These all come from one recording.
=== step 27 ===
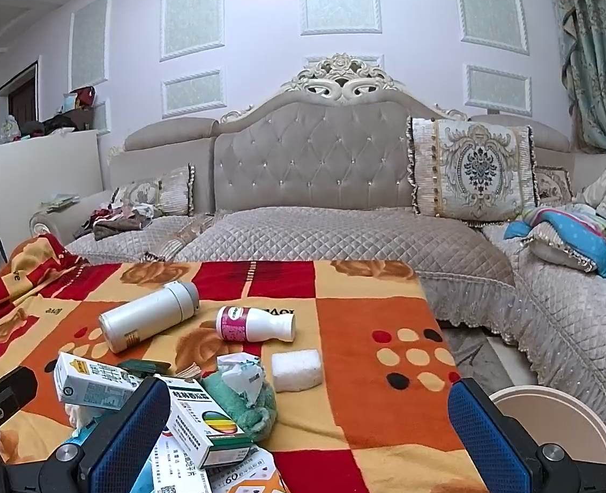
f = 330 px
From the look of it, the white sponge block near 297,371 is 358 mm from the camera.
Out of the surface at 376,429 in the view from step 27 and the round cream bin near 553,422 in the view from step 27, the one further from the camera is the round cream bin near 553,422 in the view from step 27.
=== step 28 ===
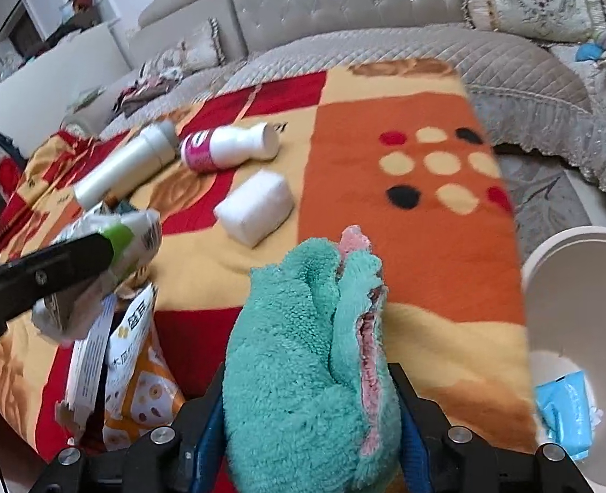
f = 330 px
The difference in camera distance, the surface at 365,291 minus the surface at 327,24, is -1217 mm.
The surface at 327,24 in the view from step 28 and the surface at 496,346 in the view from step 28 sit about 1622 mm from each other.
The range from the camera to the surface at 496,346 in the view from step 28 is 151 mm.
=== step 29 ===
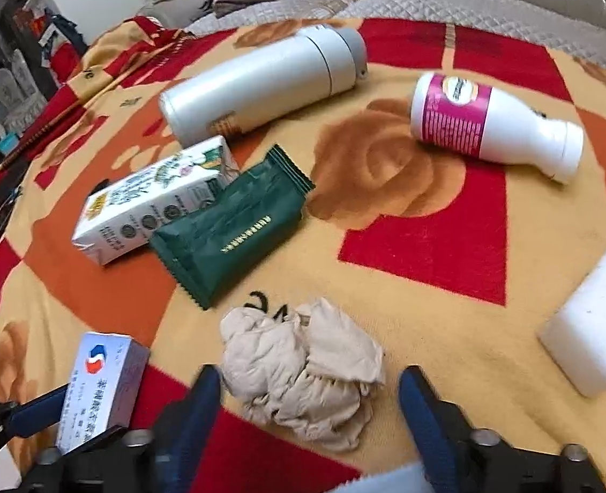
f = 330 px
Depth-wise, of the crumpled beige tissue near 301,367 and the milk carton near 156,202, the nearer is the crumpled beige tissue.
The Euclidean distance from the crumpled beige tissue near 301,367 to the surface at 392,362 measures 48 mm.
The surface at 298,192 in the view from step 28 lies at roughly 298 mm from the camera.
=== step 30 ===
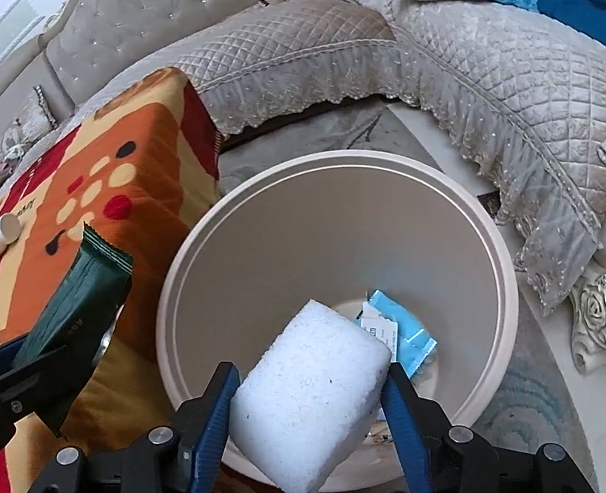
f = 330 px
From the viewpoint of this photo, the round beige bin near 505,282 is 180 mm away.
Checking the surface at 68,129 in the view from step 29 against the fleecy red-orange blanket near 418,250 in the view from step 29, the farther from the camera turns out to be the surface at 68,129 in the view from step 29.
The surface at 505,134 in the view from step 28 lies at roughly 918 mm from the camera.
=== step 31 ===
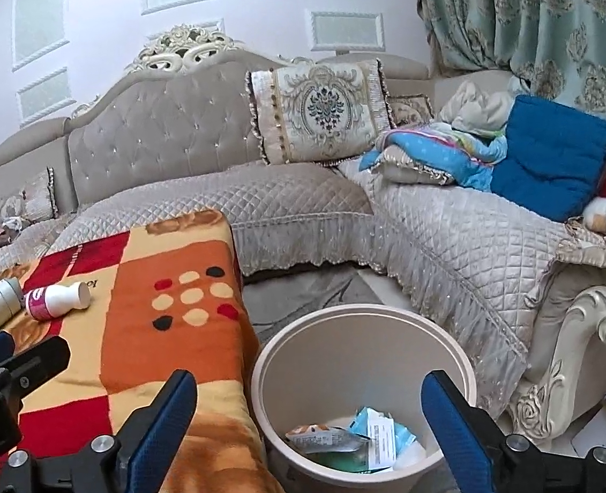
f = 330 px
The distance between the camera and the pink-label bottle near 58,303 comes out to 384 mm.
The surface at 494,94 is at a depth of 1103 mm.
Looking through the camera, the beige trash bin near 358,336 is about 472 mm away.
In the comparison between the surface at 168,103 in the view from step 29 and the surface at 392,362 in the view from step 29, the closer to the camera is the surface at 392,362 in the view from step 29.
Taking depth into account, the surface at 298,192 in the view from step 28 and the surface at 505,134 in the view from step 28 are 979 mm apart.
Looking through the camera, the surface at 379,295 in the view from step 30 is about 435 mm away.
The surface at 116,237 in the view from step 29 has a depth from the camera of 197 mm.
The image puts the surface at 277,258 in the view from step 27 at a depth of 1275 mm.
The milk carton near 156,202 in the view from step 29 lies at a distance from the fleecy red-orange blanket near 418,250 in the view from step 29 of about 153 mm.
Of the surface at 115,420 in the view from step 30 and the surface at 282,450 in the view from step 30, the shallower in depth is the surface at 282,450 in the view from step 30.
